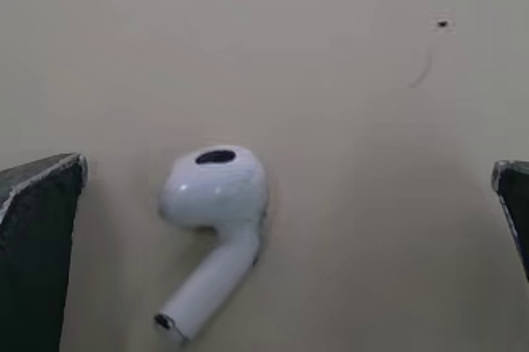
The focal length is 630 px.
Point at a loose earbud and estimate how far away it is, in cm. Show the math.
Pixel: (210, 205)
Edges: (210, 321), (214, 145)
Apparent span = √((214 − 210)² + (321 − 145)²) = 176 px
Actual span ≈ 2.7 cm
Distance from the camera = focal length × actual span ÷ apparent span = 630 × 2.7 ÷ 176 = 9.7 cm
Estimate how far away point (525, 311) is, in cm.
9.9
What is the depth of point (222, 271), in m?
0.096
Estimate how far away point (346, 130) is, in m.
0.111
